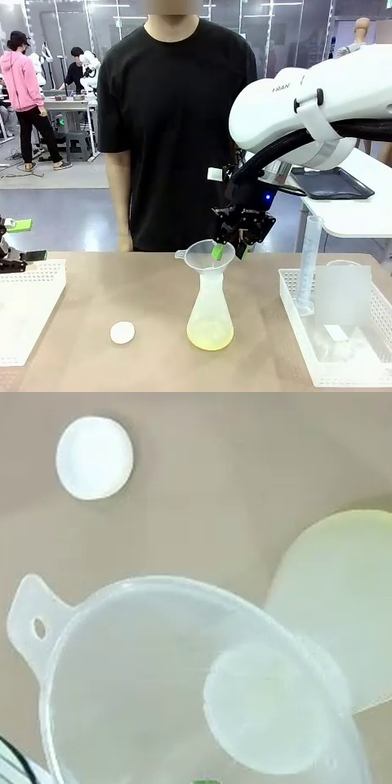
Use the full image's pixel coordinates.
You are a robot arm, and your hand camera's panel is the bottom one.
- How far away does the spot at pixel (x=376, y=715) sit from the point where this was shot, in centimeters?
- About 34.2 cm.
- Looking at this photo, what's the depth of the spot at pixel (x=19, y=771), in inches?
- About 27.4 in.
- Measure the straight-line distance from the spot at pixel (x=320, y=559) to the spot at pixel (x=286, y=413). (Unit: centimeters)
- About 8.6 cm.
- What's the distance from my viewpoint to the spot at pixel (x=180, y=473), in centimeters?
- About 37.1 cm.
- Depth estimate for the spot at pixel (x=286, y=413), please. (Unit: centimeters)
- About 33.5 cm.
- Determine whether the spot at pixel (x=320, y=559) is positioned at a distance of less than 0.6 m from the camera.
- Yep.
